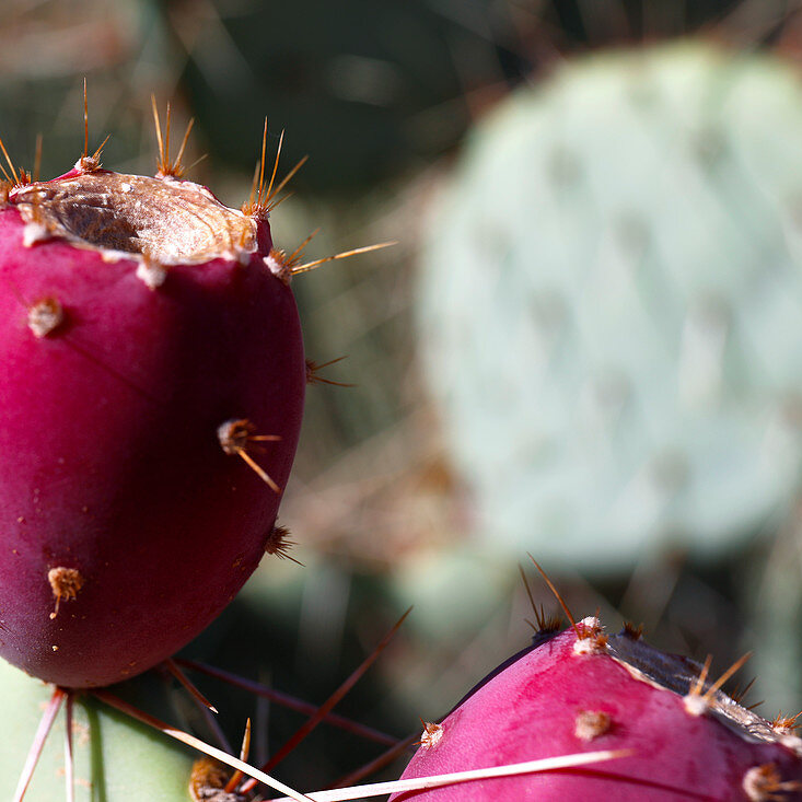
Measured from the camera, the magenta prickly pear fruit at (105,417) is 0.157 m away.
The spot at pixel (90,363) lies at roughly 0.155 m from the camera.
Seen from the camera, the spot at pixel (86,362) lies at a depth of 0.155 m.
The camera is separated from the spot at pixel (208,305) by 0.157 m.
